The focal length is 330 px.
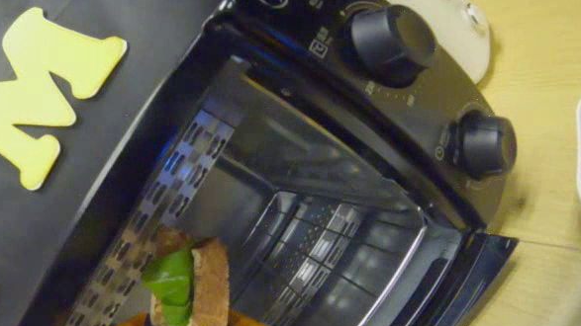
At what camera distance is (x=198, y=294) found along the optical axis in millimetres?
108

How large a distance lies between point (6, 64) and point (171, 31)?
0.345 metres

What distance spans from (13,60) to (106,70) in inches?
8.27

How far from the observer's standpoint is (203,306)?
0.349ft

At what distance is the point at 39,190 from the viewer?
41.8cm

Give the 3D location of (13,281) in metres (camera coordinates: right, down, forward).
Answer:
(-0.477, 0.245, 0.365)

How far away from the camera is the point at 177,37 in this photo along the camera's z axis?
527 mm

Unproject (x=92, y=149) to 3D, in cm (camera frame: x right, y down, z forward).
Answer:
(-32.8, -3.1, 45.7)

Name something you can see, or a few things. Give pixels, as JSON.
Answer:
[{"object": "tabletop", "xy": [536, 319]}, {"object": "electric oven", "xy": [329, 161]}, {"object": "wire rack", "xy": [329, 240]}]

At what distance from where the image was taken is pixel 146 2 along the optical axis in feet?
1.670

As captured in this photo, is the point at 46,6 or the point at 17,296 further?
the point at 46,6

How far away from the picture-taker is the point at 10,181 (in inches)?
15.59

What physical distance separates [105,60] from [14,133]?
0.235 meters

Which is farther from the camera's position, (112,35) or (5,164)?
(112,35)

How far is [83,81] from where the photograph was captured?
0.462 metres

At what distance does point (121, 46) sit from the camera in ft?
1.608

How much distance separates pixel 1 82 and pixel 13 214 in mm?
305
